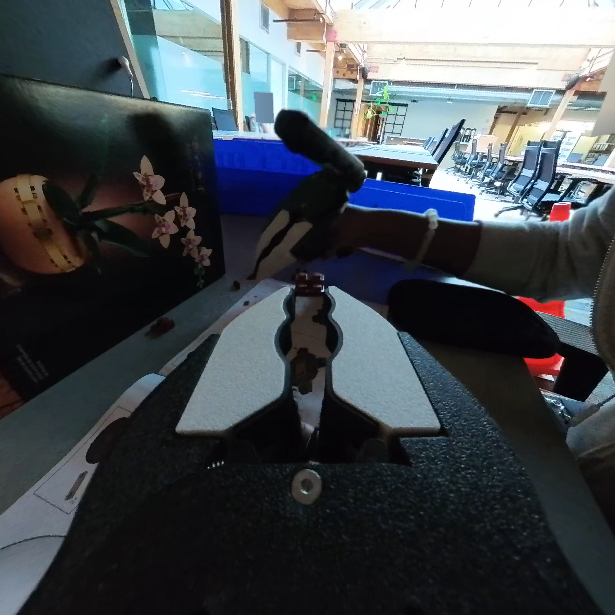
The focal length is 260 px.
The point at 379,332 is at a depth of 9.5 cm.
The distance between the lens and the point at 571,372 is 44.1 cm.
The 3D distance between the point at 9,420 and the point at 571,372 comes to 70.7 cm.
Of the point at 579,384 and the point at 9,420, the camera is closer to the point at 9,420.
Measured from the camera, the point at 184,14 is 383.7 cm away.
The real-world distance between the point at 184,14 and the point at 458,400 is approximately 607.9 cm.
